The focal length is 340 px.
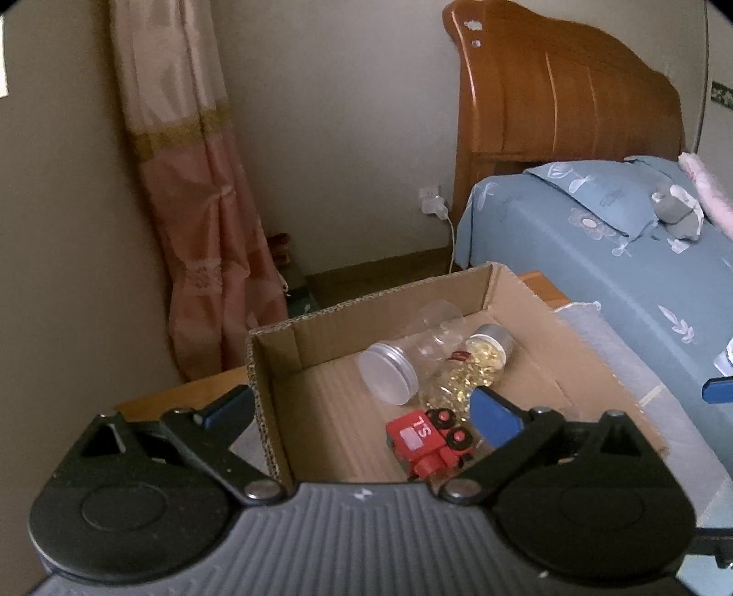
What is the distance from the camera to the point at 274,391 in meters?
0.28

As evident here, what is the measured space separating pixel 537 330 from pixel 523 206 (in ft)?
2.16

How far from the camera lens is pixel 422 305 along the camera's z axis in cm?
31.3

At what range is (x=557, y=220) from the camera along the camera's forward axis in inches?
29.98

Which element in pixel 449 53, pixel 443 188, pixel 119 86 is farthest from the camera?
pixel 443 188

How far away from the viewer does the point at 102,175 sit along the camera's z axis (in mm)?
420

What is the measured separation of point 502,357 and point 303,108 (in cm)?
89.6

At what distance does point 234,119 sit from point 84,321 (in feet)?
2.37

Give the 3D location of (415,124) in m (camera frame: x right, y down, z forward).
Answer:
(0.172, -0.596, 0.985)

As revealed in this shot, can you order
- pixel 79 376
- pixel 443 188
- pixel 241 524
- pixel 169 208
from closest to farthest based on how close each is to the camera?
pixel 241 524
pixel 79 376
pixel 169 208
pixel 443 188

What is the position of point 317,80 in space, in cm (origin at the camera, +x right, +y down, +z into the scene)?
(-12.8, -64.8, 80.8)

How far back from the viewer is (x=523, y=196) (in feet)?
2.79

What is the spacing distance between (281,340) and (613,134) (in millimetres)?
1515

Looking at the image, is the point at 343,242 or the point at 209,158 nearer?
the point at 209,158

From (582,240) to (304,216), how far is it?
0.83m

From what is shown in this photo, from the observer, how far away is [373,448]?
0.24 metres

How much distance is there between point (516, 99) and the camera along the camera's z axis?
83.8cm

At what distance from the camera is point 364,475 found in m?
0.23

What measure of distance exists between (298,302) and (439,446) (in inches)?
30.91

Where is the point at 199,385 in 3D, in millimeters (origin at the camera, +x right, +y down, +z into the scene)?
(-162, 77, 307)

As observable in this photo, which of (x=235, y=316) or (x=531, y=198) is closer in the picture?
(x=235, y=316)

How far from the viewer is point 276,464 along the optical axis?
0.594 feet

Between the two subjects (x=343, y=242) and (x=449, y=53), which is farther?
(x=343, y=242)
